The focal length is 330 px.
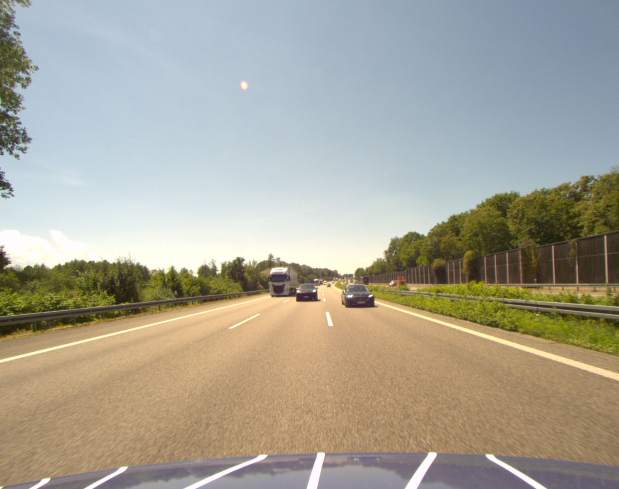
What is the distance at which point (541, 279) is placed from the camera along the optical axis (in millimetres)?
40125

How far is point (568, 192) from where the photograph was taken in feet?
227

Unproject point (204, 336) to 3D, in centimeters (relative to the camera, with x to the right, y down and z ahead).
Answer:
(-349, 310, 1078)

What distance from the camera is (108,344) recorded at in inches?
393

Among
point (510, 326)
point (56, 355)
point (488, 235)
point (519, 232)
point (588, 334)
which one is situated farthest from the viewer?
point (519, 232)

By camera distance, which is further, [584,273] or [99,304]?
[584,273]

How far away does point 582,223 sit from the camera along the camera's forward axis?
50.3 meters

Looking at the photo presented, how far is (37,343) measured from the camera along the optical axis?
35.0ft

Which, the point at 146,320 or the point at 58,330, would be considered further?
the point at 146,320

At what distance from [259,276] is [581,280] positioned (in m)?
53.6

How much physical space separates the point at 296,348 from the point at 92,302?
47.4 feet

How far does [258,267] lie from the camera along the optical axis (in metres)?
68.9

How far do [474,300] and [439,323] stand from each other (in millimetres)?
2789

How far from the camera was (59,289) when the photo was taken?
19365 millimetres

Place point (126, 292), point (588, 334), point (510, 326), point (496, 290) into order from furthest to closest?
1. point (126, 292)
2. point (496, 290)
3. point (510, 326)
4. point (588, 334)

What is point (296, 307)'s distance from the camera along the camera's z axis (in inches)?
921

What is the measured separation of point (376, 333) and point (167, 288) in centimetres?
2551

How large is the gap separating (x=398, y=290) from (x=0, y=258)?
118 ft

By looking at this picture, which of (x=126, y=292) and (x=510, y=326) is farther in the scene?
(x=126, y=292)

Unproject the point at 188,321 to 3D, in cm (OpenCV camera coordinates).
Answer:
(-593, 382, 1603)

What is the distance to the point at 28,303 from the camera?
14.1m

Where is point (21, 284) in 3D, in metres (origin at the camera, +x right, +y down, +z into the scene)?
(-15.60, 2.28, 18.33)

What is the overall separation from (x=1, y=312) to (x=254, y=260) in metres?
56.6
